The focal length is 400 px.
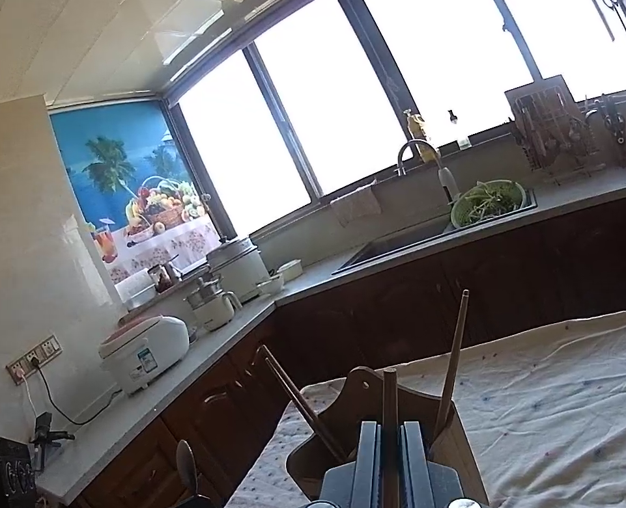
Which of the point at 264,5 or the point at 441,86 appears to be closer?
the point at 441,86

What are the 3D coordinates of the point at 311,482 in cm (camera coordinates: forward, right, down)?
(31.7, -0.8, 20.1)

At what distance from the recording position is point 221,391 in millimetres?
1303

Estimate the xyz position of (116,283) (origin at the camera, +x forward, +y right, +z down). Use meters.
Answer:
(1.827, -0.980, 0.102)

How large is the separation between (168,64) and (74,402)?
197.8 cm

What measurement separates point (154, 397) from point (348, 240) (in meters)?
1.234

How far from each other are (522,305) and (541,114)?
76.0cm

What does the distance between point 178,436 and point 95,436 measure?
307mm

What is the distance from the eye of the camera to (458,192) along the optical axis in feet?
5.328

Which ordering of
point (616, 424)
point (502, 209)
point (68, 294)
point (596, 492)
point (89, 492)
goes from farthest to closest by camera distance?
point (68, 294), point (502, 209), point (89, 492), point (616, 424), point (596, 492)

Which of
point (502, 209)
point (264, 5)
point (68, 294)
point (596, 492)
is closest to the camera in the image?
point (596, 492)

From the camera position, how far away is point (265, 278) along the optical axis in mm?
2021

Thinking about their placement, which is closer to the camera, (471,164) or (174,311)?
(471,164)

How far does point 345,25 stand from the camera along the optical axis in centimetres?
192.9

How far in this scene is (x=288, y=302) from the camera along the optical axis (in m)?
1.637

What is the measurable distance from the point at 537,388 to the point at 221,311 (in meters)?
1.435

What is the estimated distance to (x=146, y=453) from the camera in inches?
39.06

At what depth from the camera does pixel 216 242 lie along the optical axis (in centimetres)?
252.6

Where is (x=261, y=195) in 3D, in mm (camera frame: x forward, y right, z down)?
(2464, -322, -366)

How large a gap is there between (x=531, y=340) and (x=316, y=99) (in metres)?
1.930

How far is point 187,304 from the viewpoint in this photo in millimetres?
1880

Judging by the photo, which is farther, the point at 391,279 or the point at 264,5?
the point at 264,5

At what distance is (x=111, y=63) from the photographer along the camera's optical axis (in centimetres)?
180.5
